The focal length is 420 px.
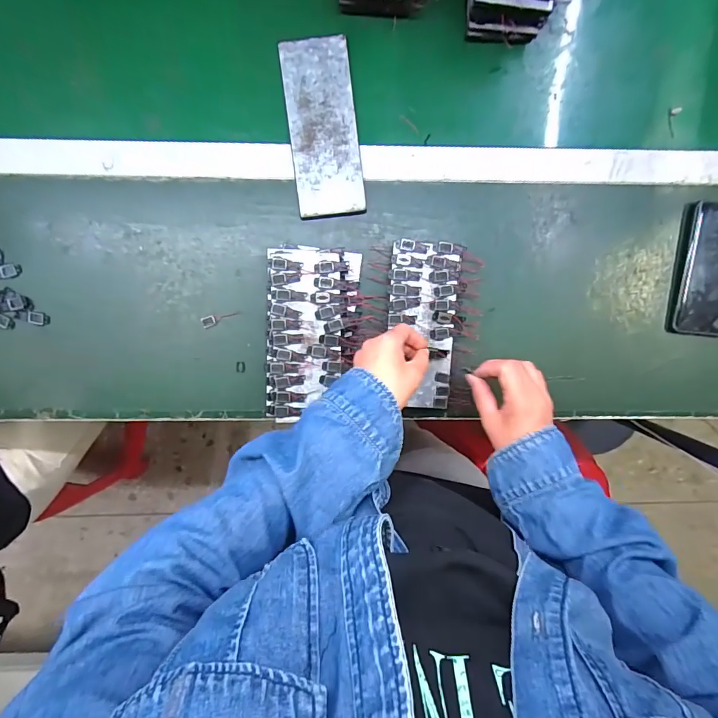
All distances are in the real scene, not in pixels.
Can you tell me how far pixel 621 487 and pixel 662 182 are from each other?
112.8 centimetres

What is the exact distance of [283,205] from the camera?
51.1 centimetres

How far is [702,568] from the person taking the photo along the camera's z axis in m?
1.305

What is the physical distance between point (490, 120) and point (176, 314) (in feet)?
1.503

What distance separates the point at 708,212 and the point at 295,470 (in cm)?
57.5

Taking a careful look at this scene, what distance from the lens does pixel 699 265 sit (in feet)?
1.722

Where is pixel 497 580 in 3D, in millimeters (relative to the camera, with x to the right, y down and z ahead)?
(95, 152, 289)

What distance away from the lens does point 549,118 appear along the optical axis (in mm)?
528

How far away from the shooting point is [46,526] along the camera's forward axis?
1.231 meters

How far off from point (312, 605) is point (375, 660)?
0.169 ft

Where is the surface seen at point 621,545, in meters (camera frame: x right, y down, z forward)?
(0.235, 0.167, 0.377)

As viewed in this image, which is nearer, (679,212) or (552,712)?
(552,712)

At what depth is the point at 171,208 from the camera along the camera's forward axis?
0.513 meters

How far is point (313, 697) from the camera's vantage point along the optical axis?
178 mm

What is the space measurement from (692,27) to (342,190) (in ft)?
1.498

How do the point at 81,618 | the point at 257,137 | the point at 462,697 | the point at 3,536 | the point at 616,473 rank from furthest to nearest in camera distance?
the point at 616,473, the point at 3,536, the point at 257,137, the point at 81,618, the point at 462,697

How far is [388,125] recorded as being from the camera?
1.677ft

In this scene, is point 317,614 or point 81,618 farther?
point 81,618

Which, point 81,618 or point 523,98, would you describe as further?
point 523,98

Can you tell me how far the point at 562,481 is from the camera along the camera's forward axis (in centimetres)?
41.1

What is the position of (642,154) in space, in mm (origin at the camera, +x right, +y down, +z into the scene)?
(354, -255, 525)

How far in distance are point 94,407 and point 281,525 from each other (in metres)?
0.334

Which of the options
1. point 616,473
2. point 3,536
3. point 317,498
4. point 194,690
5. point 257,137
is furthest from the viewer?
point 616,473
